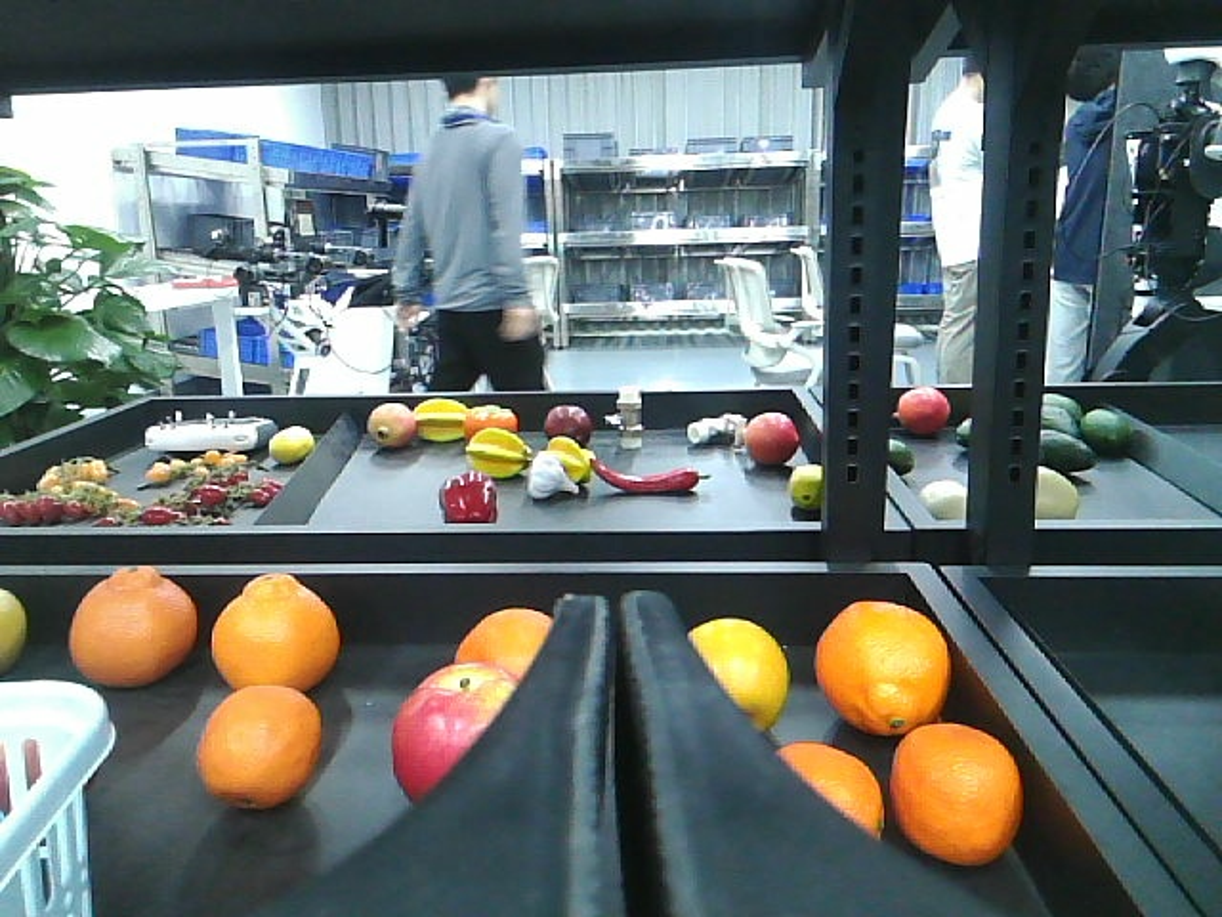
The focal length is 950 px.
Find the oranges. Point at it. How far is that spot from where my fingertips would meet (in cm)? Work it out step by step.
Where the fingertips would meet: pixel (614, 670), depth ≈ 12.0 cm
Oranges: pixel (881, 667), depth ≈ 64.6 cm
Forward = object depth - fingertip depth = 64.6 - 12.0 = 52.6 cm
Right of the fingertips ≈ 18.0 cm
Down from the fingertips ≈ 12.9 cm
Total distance = √(forward² + right² + down²) = √(52.6² + 18.0² + 12.9²) = 57.1 cm
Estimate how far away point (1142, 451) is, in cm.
132.9
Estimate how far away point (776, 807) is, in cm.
7.4
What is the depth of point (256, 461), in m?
1.439
